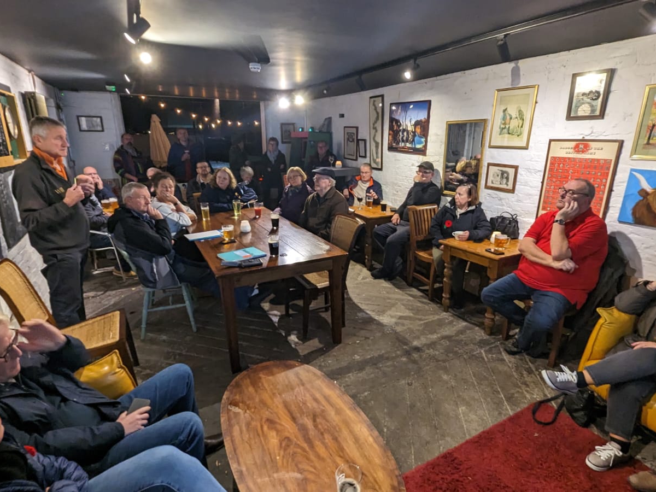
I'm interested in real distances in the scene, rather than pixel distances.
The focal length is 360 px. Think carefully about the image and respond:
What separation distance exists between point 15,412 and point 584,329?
11.3 ft

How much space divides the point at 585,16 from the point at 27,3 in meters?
3.75

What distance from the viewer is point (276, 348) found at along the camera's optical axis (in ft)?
9.61

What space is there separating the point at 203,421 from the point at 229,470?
1.31 ft

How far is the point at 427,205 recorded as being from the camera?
428 cm

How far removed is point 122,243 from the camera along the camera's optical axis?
8.93 feet

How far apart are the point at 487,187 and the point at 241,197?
3.15 metres

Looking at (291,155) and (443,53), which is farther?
(291,155)

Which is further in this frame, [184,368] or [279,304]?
[279,304]

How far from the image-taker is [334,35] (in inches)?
124

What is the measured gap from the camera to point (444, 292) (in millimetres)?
3516

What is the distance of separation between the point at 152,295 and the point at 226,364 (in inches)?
49.4

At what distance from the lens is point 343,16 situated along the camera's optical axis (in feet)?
8.65

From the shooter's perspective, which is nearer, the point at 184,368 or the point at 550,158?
the point at 184,368

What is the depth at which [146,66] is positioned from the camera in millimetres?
4625

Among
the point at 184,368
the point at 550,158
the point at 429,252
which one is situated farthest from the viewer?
the point at 429,252

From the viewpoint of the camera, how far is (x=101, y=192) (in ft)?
16.9

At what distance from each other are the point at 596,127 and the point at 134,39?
3.71m

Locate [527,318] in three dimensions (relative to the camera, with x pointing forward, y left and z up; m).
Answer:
(2.69, -1.54, -0.56)

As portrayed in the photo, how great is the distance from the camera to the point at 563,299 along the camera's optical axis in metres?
2.60

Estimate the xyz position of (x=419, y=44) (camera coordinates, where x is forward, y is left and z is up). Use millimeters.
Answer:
(3375, -874, 1920)

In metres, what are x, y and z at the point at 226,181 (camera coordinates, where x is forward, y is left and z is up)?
(4.67, 1.31, 0.84)

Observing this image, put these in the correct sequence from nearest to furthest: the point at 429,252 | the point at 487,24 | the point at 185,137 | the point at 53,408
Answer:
1. the point at 53,408
2. the point at 487,24
3. the point at 429,252
4. the point at 185,137
